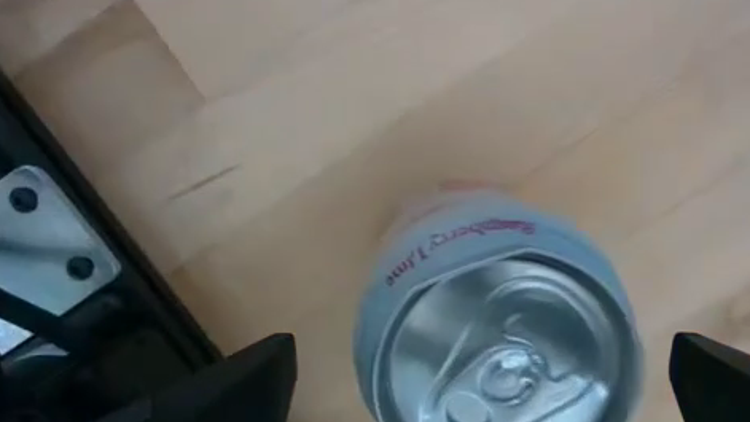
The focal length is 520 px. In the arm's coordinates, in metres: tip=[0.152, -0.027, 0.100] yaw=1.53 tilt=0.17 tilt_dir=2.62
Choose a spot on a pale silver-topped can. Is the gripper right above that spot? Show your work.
Pale silver-topped can: pixel (496, 373)
Going straight down, the gripper lands at: (472, 347)
Offset right in the image ≈ 0.005 m
Offset up in the image ≈ -0.007 m
Image right, in the arm's axes = (cos(yaw), sin(yaw)) = (cos(1.53), sin(1.53)) = (0.041, 0.999)
Image up, in the arm's axes = (-sin(yaw), cos(yaw)) = (-0.999, 0.041)
Move = offset right * image right + offset up * image up = 0.005 * (0.041, 0.999) + (-0.007) * (-0.999, 0.041) = (0.007, 0.005) m
New position = tip + move = (0.152, -0.027) + (0.007, 0.005) = (0.159, -0.022) m
Distance to move = sqrt(0.007^2 + 0.005^2) = 0.009 m
Lined up (within 0.02 m)? 0.009 < 0.02, so yes
